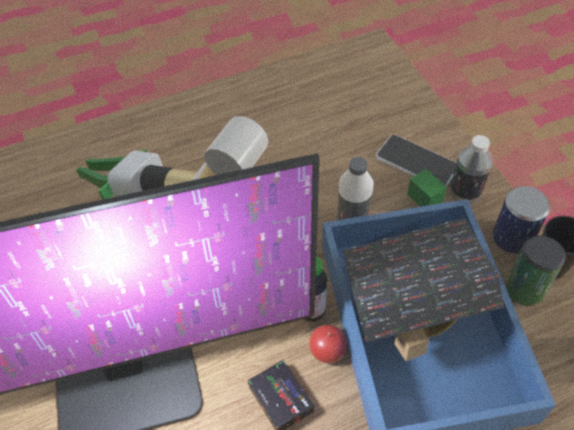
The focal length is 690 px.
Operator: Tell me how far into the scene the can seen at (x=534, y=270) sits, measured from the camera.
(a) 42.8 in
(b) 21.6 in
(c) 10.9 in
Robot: a
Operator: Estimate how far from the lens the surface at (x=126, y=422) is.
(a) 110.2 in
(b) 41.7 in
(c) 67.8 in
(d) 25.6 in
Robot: b
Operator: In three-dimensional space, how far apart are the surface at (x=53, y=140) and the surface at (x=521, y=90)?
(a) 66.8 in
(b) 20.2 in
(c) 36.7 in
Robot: a
